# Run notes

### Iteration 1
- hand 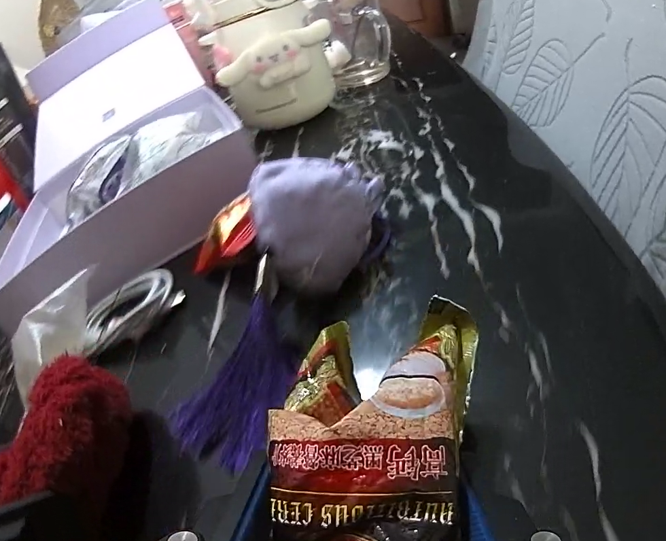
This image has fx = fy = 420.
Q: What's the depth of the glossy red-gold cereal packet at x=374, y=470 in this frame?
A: 8.4 centimetres

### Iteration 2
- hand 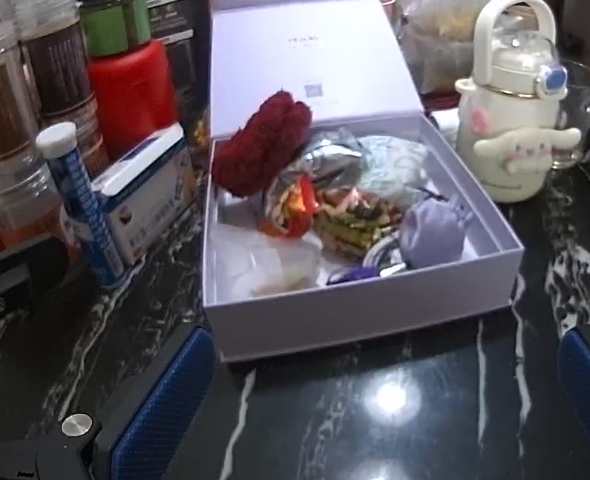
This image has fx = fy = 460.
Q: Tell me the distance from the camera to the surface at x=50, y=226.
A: 36.4 centimetres
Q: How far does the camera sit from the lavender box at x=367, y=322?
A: 31.1 centimetres
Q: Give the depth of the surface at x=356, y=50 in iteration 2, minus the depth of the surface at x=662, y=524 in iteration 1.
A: 41.6 centimetres
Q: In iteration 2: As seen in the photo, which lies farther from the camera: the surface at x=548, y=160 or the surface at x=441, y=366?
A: the surface at x=548, y=160
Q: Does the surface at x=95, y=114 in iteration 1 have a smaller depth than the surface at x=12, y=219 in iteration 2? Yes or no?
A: no
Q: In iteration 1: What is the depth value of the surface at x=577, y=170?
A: 30.7 centimetres
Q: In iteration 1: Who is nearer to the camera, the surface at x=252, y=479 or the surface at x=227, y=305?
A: the surface at x=252, y=479
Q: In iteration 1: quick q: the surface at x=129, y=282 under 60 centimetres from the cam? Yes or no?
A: yes
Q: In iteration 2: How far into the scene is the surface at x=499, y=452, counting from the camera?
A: 24.1 centimetres
